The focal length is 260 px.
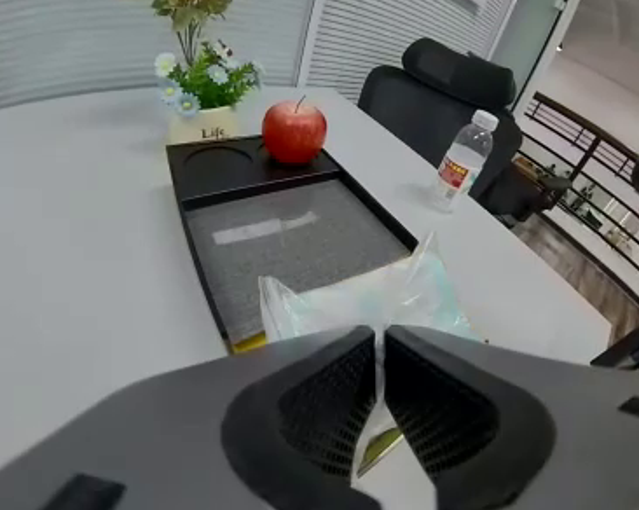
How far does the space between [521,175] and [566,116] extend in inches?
46.28

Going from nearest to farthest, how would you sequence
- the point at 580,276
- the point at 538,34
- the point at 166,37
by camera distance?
the point at 166,37 < the point at 538,34 < the point at 580,276

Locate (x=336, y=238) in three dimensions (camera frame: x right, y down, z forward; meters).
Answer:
(0.017, -0.017, 0.276)

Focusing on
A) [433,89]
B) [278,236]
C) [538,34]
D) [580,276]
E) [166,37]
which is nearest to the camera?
[278,236]

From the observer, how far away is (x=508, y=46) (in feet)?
4.087

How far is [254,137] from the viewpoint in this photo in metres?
0.346

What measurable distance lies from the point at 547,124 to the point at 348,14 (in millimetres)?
2504

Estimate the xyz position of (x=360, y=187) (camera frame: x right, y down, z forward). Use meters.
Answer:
(0.050, -0.083, 0.317)

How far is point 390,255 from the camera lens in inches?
10.60

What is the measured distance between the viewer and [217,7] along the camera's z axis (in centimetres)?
30.4

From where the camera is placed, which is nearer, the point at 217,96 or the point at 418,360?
the point at 418,360

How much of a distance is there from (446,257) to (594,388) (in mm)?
352

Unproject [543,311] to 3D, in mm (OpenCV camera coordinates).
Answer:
(330, 105, 317)

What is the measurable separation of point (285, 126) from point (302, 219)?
0.108m

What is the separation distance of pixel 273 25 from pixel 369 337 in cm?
85.6

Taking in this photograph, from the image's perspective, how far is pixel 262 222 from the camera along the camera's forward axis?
0.276 metres

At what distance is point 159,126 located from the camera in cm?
47.0

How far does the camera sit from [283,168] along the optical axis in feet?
1.042

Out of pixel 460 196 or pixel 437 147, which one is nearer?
pixel 460 196

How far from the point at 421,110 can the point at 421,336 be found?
77.2 centimetres

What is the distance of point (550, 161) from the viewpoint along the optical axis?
1.871 metres

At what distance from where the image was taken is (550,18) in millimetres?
989

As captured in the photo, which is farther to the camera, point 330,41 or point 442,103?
point 330,41
